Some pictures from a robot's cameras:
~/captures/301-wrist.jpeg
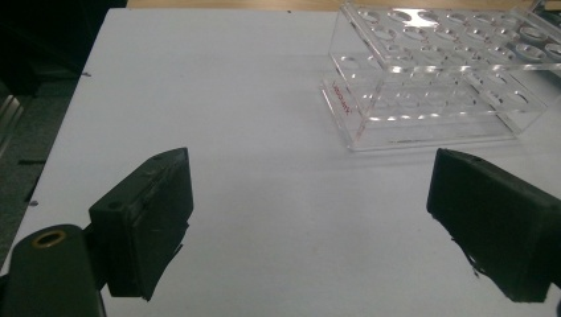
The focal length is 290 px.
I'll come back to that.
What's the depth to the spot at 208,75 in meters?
0.253

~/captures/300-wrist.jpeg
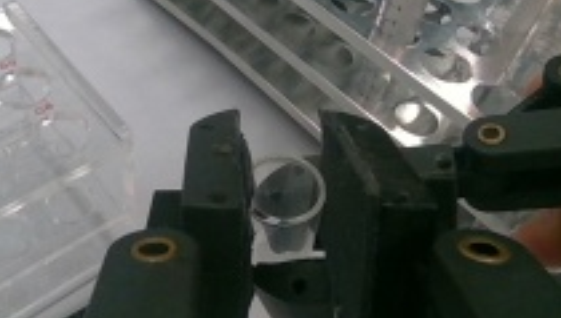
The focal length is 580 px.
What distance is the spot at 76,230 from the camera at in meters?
0.202

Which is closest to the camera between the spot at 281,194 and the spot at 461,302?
spot at 461,302

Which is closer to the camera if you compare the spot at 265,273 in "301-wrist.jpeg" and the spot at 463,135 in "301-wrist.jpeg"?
spot at 265,273 in "301-wrist.jpeg"

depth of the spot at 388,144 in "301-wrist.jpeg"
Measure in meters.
0.220

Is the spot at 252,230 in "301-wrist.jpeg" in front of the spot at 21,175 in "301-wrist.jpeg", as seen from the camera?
yes

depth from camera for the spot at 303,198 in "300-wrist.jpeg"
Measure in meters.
0.104

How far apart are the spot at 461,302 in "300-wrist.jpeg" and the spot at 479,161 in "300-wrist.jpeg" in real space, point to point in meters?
0.053

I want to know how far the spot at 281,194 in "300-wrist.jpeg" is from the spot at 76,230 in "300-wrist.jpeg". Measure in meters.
0.123

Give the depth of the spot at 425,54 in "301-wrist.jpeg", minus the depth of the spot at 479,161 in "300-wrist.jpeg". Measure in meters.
0.060

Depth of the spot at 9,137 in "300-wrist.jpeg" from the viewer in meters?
0.169

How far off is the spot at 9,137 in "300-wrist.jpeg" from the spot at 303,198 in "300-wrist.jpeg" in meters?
0.108

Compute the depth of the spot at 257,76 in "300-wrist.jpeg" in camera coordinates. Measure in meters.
0.286

